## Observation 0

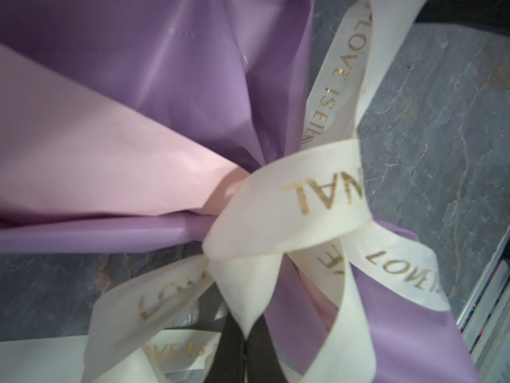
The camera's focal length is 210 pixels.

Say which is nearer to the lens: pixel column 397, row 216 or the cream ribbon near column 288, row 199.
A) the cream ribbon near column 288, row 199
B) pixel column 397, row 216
A
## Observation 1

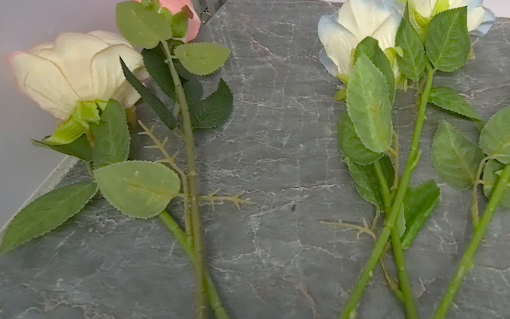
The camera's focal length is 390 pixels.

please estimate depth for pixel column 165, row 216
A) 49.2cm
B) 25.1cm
B
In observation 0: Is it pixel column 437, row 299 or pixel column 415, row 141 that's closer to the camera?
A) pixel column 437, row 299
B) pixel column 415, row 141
A
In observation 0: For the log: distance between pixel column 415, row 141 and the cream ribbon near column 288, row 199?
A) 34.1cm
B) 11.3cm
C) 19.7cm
C
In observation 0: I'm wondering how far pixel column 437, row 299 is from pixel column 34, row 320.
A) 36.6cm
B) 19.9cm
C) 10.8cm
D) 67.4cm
B
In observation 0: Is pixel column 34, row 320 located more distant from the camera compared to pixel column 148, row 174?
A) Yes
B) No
A
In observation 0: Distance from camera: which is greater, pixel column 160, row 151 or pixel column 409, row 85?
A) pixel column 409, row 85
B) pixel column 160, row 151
A
